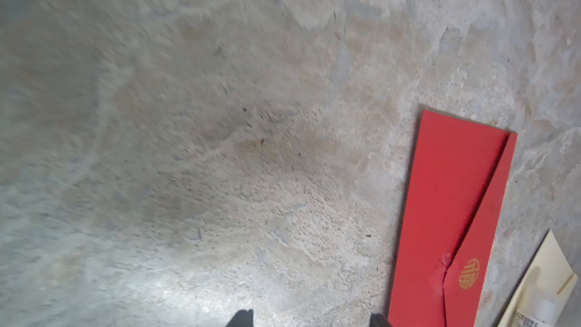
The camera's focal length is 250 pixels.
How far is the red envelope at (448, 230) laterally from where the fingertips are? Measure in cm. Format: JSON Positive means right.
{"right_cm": 10.7}
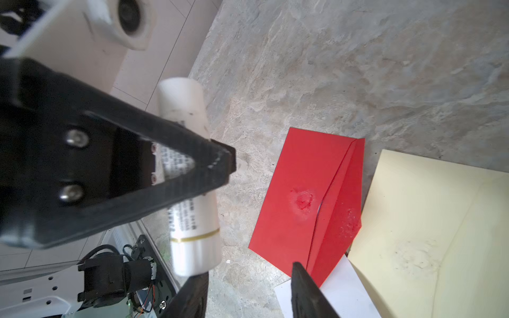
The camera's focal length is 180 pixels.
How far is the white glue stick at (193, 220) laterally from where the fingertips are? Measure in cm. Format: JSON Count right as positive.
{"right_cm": -2.3}
